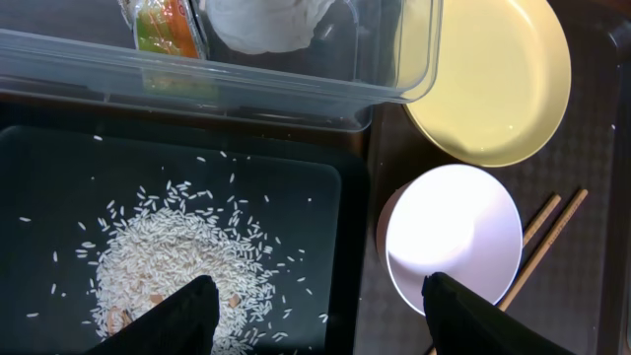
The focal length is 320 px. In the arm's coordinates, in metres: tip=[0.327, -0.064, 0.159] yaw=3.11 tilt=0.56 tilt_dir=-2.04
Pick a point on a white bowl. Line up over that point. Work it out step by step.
White bowl: at (455, 225)
Going straight down, the gripper lands at: (264, 229)
Gap right in the image ~ 0.170 m
Gap up in the image ~ 0.001 m
Image right, in the arm's axes = (cos(yaw), sin(yaw)) = (cos(3.11), sin(3.11)) = (-1.000, 0.032)
Image up, in the arm's axes = (-sin(yaw), cos(yaw)) = (-0.032, -1.000)
Move = gap right * image right + gap up * image up = 0.170 * (-1.000, 0.032) + 0.001 * (-0.032, -1.000) = (-0.170, 0.004) m
New position = tip + move = (0.327, -0.064) + (-0.170, 0.004) = (0.157, -0.060) m
Distance to move = sqrt((-0.170)**2 + 0.004**2) = 0.170 m
Already lined up (within 0.02 m)? 0.170 >= 0.02, so no
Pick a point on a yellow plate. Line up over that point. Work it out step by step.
Yellow plate: at (489, 111)
Going straight down, the gripper lands at: (264, 229)
Gap right in the image ~ 0.212 m
Gap up in the image ~ 0.108 m
Image right, in the arm's axes = (cos(yaw), sin(yaw)) = (cos(3.11), sin(3.11)) = (-1.000, 0.032)
Image up, in the arm's axes = (-sin(yaw), cos(yaw)) = (-0.032, -1.000)
Move = gap right * image right + gap up * image up = 0.212 * (-1.000, 0.032) + 0.108 * (-0.032, -1.000) = (-0.215, -0.101) m
New position = tip + move = (0.327, -0.064) + (-0.215, -0.101) = (0.112, -0.165) m
Distance to move = sqrt((-0.215)**2 + (-0.101)**2) = 0.238 m
Already lined up (within 0.02 m)? 0.238 >= 0.02, so no
